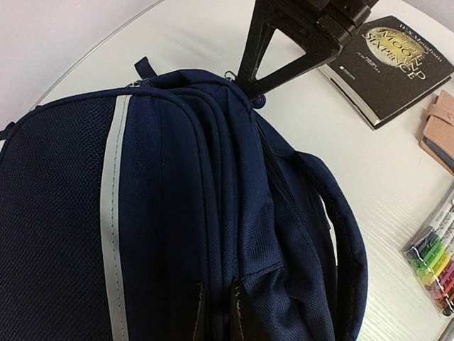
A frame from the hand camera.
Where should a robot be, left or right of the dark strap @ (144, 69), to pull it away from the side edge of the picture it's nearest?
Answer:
right
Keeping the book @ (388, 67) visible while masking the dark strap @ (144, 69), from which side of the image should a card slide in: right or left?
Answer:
left
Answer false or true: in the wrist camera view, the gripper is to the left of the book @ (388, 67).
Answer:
true
